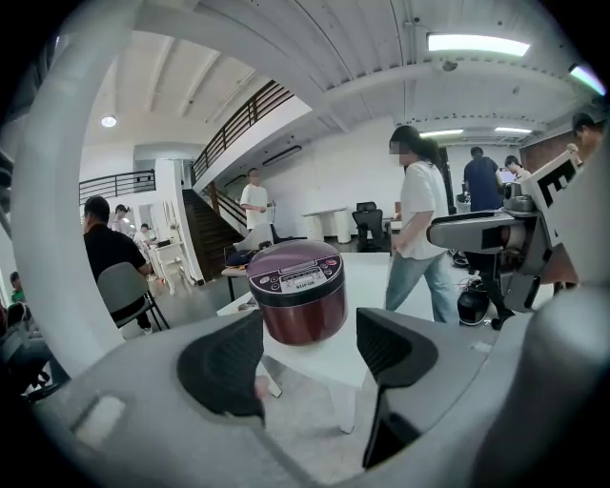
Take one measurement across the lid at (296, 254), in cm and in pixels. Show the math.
True span ≈ 22.6 cm
Edge pixels: (250, 262), (333, 248)
Apparent span = √((333 - 250)² + (262 - 248)²) = 84 px
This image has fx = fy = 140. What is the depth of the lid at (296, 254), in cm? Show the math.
Distance = focal length × true span / apparent span = 140 × 22.6 / 84 = 37.7 cm
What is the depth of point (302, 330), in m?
0.26
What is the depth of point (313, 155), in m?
3.18
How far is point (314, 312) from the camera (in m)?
0.26
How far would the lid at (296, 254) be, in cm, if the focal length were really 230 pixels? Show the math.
Distance = focal length × true span / apparent span = 230 × 22.6 / 84 = 61.9 cm
